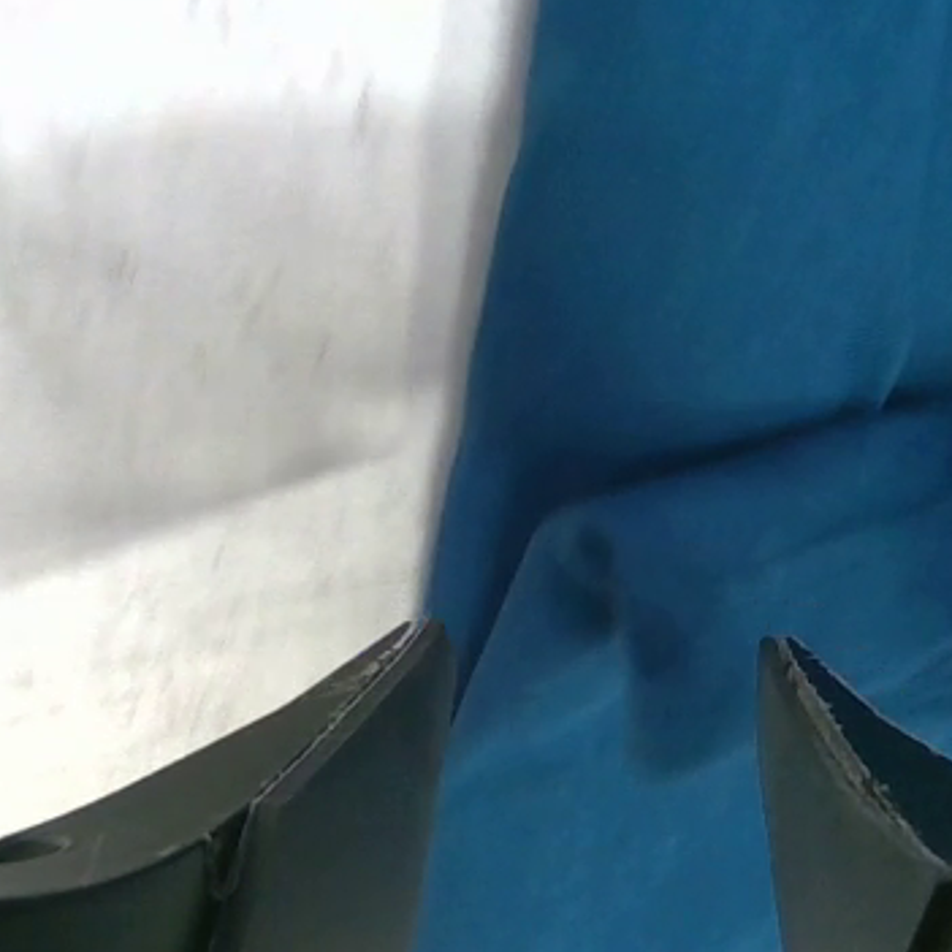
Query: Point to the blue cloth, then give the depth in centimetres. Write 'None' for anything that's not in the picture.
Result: (912, 196), 19.2cm
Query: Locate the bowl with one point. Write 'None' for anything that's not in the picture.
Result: None
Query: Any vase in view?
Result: No
